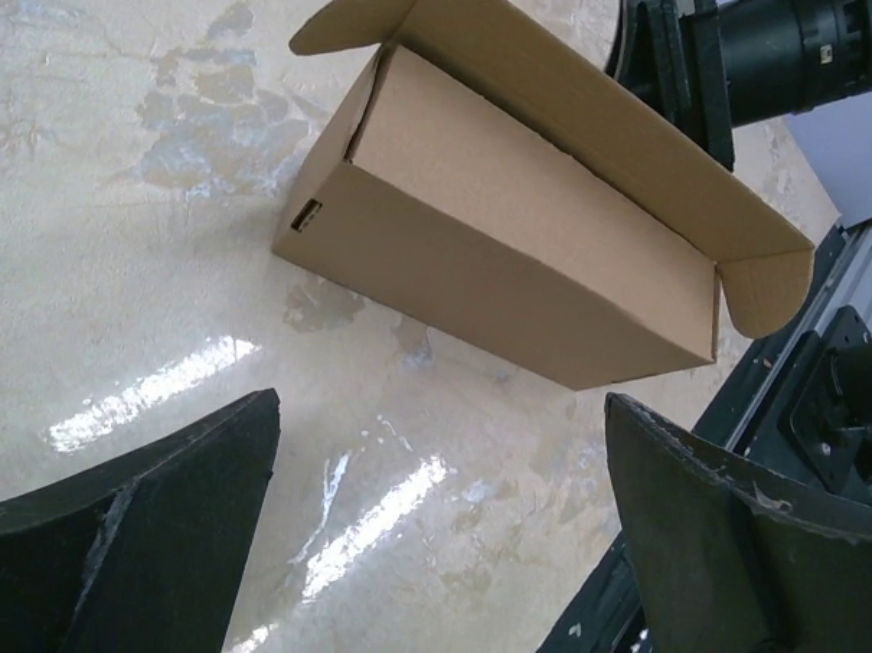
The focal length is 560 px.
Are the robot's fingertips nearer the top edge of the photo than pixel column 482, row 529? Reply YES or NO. YES.
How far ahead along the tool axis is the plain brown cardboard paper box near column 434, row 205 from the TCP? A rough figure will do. Estimated 7 centimetres.
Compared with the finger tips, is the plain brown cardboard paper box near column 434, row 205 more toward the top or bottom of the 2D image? The plain brown cardboard paper box near column 434, row 205 is closer to the top edge than the finger tips.
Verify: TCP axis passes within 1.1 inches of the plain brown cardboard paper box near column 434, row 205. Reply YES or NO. YES
